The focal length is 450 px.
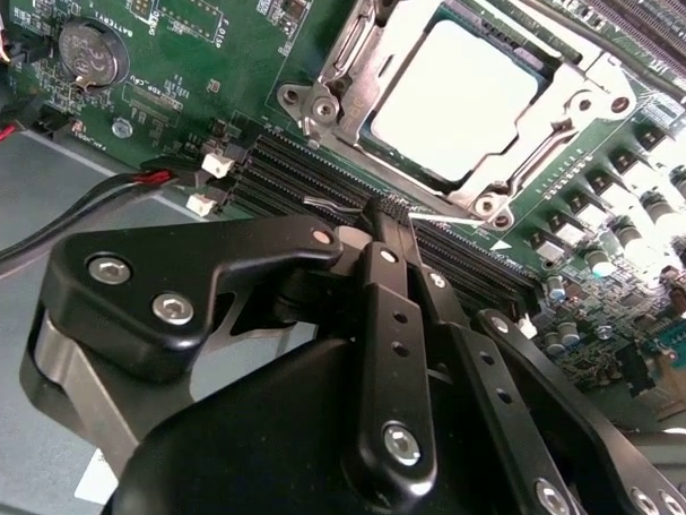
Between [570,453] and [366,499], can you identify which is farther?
[570,453]

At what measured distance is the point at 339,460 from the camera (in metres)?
0.07

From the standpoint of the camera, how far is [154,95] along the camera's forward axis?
0.16 meters

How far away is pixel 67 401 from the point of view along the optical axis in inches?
3.01

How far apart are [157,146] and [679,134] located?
0.19m

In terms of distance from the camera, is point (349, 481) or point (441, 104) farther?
point (441, 104)

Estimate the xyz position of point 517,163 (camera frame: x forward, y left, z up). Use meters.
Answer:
(0.155, -0.061, 0.033)

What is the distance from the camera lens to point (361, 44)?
0.14 m

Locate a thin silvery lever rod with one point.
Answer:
(446, 217)

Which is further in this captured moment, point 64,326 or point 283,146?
point 283,146

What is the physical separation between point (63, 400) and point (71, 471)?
49 millimetres

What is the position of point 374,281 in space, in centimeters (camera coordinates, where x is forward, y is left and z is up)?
(10.9, -0.8, -0.6)

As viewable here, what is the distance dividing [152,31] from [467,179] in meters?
0.12

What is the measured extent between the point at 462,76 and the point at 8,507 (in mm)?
164

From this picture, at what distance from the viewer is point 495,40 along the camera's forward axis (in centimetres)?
13.3

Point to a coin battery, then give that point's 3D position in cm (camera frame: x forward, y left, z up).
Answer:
[90,53], at (15.0, 8.5, 6.9)

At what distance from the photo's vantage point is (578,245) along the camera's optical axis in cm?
18.0

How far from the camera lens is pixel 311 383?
0.251 ft

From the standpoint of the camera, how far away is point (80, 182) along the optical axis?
17.2 centimetres

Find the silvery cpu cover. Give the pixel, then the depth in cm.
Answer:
[352, 65], 14.1 cm
